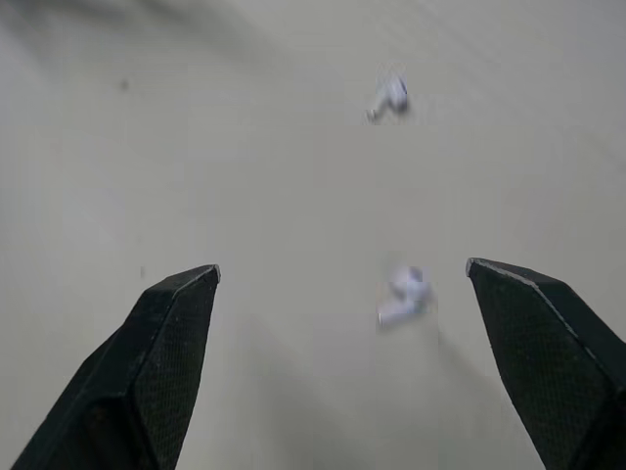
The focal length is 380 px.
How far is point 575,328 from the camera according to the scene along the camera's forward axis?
0.06m

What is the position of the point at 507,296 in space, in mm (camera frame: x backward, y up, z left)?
(-84, -13, -42)

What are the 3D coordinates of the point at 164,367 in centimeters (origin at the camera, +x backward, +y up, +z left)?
(-6.6, -2.3, 2.6)

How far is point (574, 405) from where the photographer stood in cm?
6.2

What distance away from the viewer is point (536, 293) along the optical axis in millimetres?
72

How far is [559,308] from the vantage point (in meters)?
0.07

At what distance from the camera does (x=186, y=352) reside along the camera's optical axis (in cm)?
7.7

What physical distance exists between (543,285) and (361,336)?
99 millimetres

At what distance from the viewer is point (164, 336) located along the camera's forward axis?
2.62 inches

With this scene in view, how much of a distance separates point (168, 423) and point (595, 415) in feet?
0.23

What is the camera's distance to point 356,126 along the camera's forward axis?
234mm

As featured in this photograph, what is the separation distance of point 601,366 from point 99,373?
0.08 metres

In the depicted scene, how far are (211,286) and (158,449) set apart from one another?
0.136ft

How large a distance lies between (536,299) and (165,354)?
0.227 ft

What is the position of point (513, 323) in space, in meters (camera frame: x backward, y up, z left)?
(-0.081, -0.019, -0.042)

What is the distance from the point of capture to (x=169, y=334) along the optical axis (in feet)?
0.23

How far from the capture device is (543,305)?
0.230 feet
